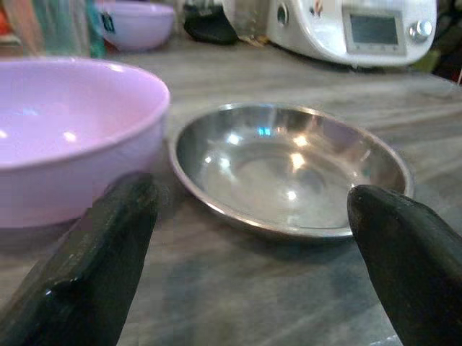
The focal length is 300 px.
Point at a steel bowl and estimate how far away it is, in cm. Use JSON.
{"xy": [289, 169], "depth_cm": 22.3}
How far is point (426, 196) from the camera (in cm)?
21.4
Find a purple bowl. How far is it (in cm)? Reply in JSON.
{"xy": [66, 129], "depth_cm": 19.9}
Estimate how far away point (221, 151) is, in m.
0.22
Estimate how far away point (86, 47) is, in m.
0.33
